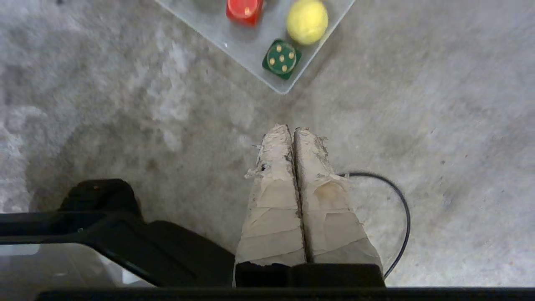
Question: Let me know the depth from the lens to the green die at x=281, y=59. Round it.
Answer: approx. 16 inches

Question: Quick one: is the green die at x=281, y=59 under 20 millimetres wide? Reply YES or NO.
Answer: NO

